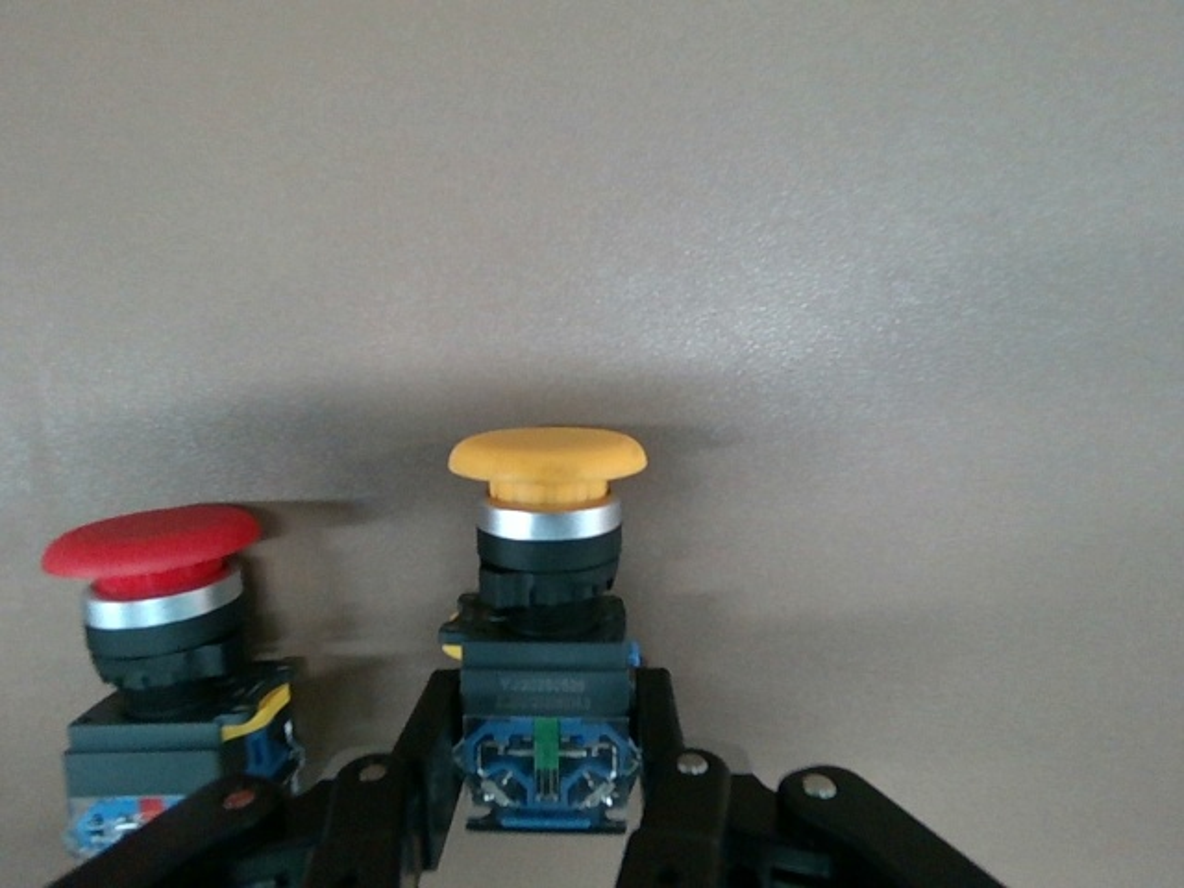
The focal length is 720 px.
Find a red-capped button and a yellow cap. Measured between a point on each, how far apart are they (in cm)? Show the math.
Red-capped button: pixel (152, 546), depth ≈ 13.9 cm
Yellow cap: pixel (546, 459), depth ≈ 13.4 cm
Offset in the image plane ≈ 7.9 cm
Depth offset = 13.9 - 13.4 = 0.5 cm
Straight-line distance = √(offset in the image plane² + depth offset²) = √(7.9² + 0.5²) = 7.9 cm
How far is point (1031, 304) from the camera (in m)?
0.155
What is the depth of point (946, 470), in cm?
15.9
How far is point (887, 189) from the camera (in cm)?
15.4
